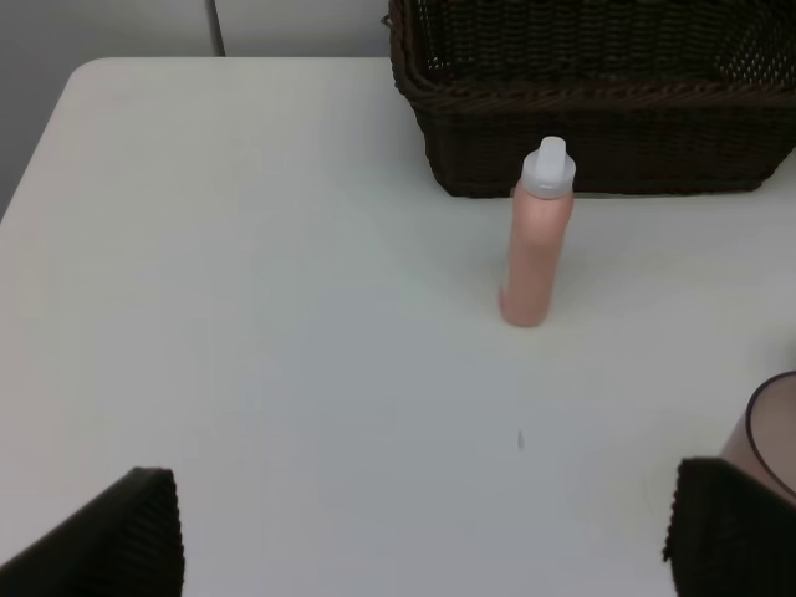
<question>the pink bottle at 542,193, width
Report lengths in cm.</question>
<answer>around 2.8 cm</answer>
